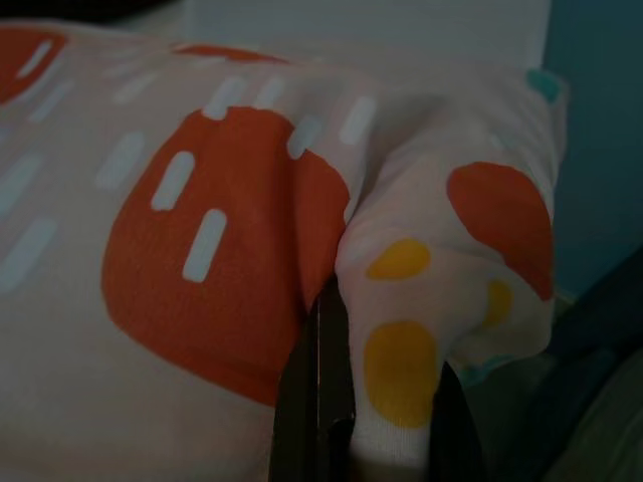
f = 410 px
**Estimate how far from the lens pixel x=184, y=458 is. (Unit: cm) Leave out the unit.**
8.7

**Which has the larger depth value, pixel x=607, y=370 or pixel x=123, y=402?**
pixel x=607, y=370

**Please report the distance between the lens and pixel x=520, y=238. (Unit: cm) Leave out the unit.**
8.8

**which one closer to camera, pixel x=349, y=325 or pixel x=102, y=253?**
pixel x=349, y=325

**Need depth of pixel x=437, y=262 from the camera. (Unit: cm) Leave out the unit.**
7.5

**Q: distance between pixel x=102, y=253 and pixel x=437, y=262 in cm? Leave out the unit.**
8.1

